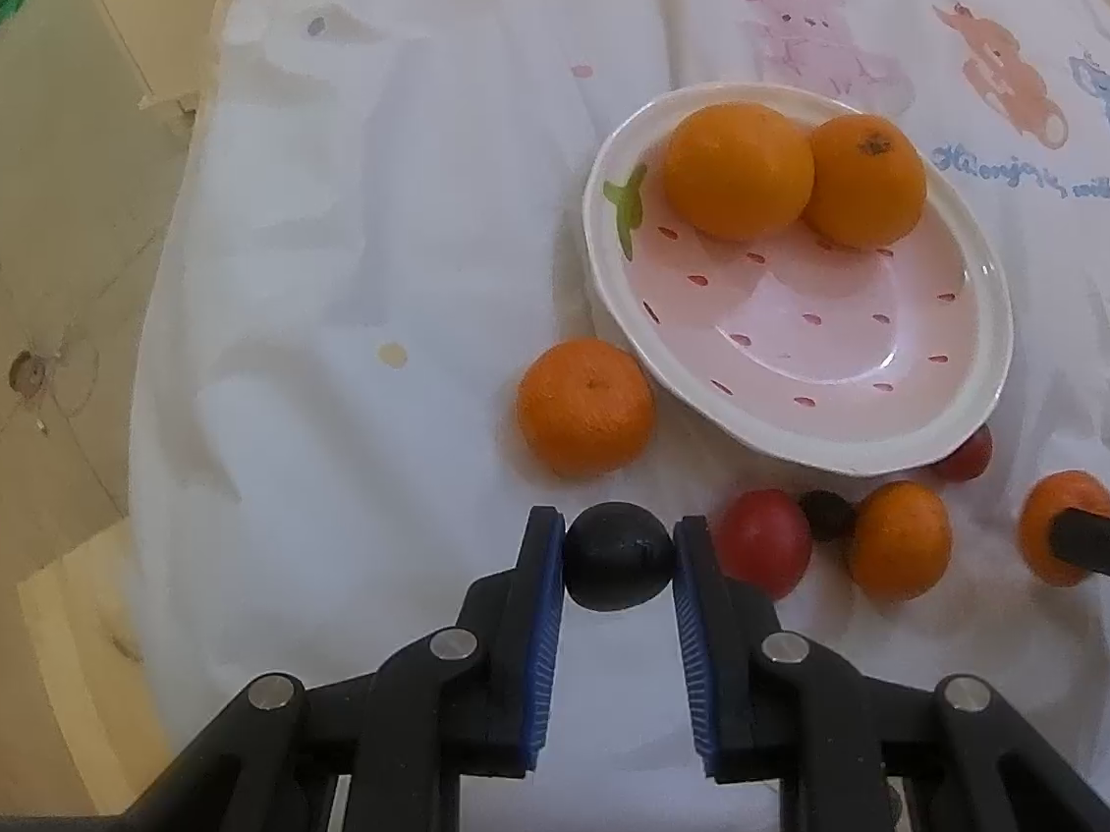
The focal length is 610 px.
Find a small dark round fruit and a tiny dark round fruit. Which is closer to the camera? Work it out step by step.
Small dark round fruit: pixel (620, 553), depth ≈ 10.8 cm
Tiny dark round fruit: pixel (969, 460), depth ≈ 21.7 cm
Compare the depths: 10.8 < 21.7
Closer: small dark round fruit
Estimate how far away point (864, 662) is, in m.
0.191
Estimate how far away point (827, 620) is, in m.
0.198
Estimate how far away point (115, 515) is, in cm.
60.3
